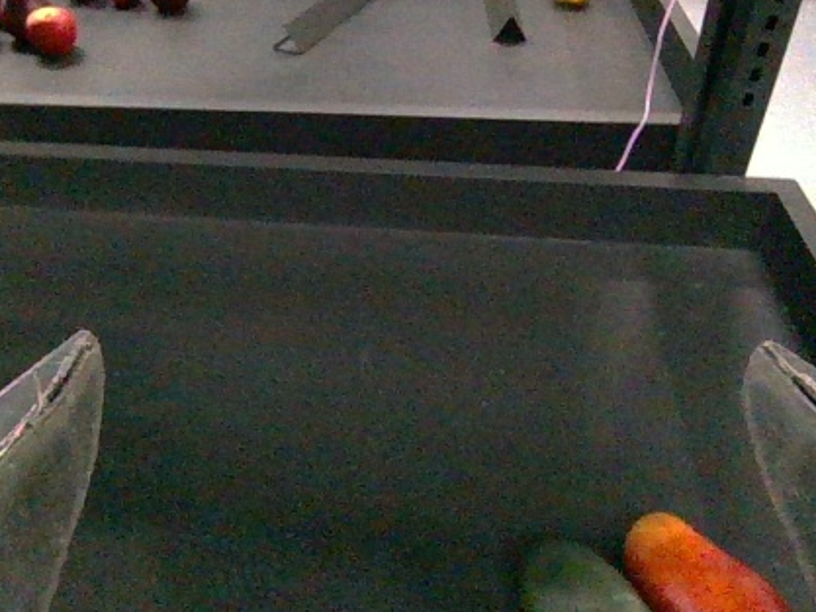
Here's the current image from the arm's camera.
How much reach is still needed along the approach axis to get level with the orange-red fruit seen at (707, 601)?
roughly 19.1 cm

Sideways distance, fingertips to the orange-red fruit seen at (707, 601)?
19.2 cm right

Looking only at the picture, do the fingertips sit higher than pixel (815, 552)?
yes

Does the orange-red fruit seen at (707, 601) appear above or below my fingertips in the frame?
below

